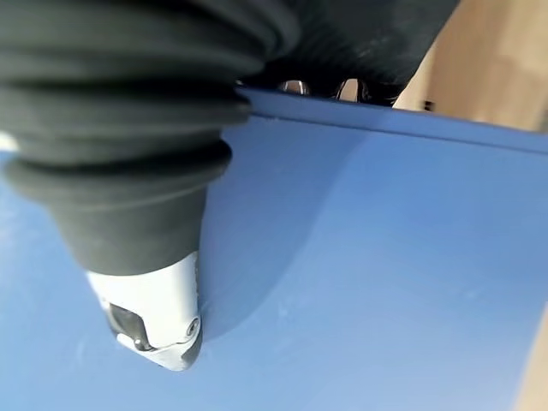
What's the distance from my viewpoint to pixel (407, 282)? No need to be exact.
approximately 11 centimeters

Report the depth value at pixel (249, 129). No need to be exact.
approximately 11 centimeters

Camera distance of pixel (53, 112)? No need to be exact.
approximately 6 centimeters

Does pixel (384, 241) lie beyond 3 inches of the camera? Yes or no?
yes

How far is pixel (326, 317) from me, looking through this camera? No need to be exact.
approximately 14 centimeters

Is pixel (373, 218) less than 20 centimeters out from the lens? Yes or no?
yes

